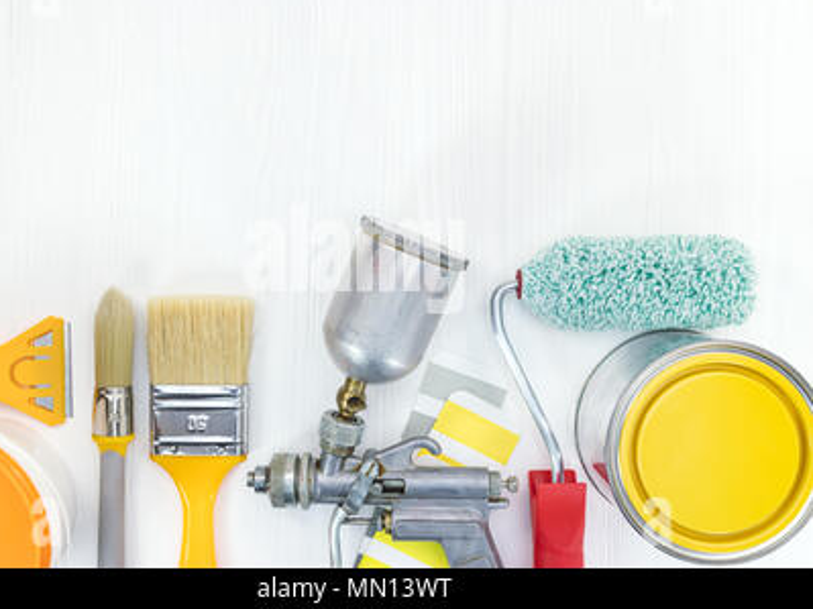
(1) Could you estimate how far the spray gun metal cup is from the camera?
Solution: 21.9 inches.
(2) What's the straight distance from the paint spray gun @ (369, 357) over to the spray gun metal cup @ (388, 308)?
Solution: 1.1 inches.
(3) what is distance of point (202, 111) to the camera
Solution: 24.2 inches.
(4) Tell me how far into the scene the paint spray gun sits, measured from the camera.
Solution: 22.1 inches.
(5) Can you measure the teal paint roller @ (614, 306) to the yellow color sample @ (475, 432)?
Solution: 4.3 inches.
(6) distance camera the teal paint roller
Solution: 22.1 inches.
